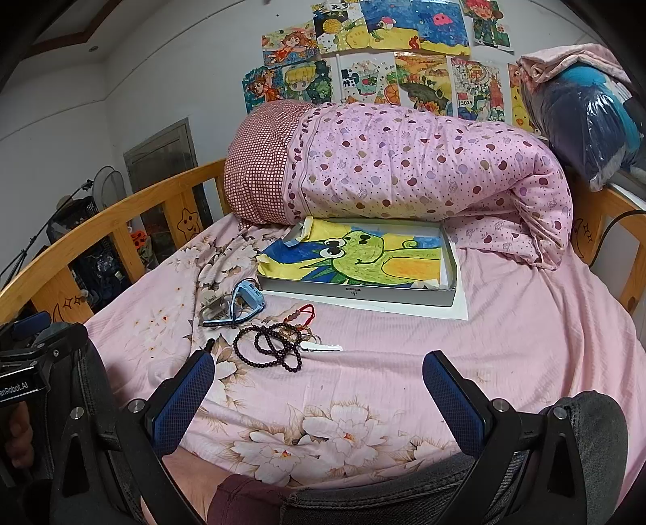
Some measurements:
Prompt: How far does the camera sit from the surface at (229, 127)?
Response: It's roughly 1165mm from the lens.

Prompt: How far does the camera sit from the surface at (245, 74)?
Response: It's roughly 953mm from the lens.

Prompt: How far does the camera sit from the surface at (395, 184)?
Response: It's roughly 457mm from the lens.

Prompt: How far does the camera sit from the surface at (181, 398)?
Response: It's roughly 73mm from the lens.

